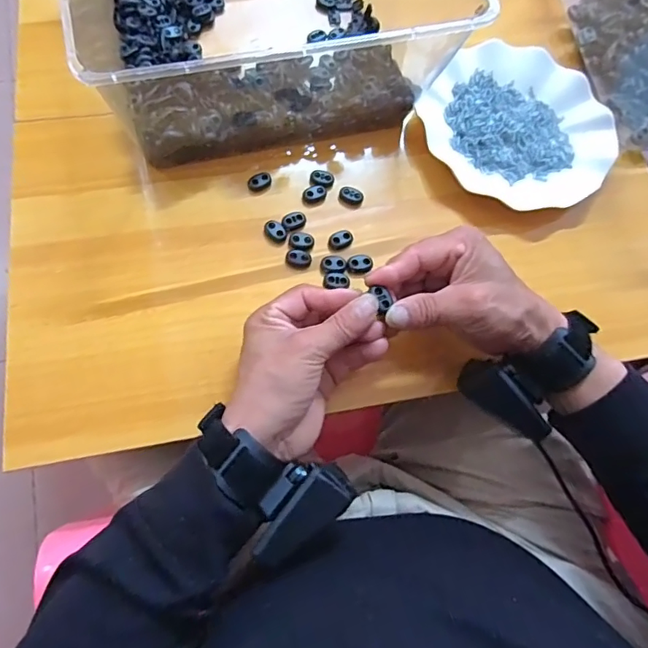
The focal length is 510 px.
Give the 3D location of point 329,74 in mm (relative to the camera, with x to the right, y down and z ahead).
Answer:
(4, -250, 476)

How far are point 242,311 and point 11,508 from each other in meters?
0.631

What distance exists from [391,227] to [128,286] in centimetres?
23.1

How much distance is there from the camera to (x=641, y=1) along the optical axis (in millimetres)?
532

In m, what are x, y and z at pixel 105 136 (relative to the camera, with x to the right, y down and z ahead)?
(-0.207, -0.178, 0.448)

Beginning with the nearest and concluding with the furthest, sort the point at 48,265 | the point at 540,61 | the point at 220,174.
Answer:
1. the point at 48,265
2. the point at 220,174
3. the point at 540,61

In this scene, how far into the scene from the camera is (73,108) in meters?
0.442

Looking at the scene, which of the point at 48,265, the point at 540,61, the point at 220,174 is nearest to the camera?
the point at 48,265

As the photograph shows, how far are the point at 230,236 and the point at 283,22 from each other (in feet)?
0.829

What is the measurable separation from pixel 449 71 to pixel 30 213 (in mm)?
406

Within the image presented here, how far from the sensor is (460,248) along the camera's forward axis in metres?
0.354

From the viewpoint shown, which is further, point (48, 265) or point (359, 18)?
point (359, 18)

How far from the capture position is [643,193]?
0.495 m

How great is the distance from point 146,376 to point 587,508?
371 millimetres

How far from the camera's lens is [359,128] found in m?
0.455

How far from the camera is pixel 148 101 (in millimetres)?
407

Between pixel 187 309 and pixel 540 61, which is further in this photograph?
pixel 540 61

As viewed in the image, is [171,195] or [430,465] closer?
[171,195]

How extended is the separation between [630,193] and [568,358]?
0.768 feet

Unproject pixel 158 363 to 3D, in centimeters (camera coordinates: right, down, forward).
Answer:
(-12.9, 2.8, 39.1)

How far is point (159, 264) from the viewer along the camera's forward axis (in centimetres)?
41.0

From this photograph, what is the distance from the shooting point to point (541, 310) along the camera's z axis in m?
0.360

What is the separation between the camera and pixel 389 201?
17.93 inches
